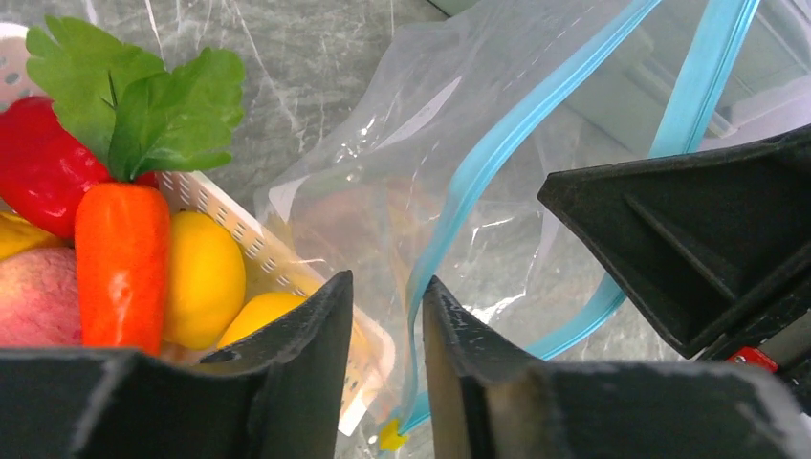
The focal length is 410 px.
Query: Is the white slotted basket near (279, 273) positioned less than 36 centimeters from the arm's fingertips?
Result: yep
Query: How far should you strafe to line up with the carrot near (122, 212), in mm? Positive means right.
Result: -139
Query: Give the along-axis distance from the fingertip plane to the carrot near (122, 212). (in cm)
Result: 5.8
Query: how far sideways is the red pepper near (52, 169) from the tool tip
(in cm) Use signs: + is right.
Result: -18.4
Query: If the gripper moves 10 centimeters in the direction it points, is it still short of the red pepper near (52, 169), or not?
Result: nope
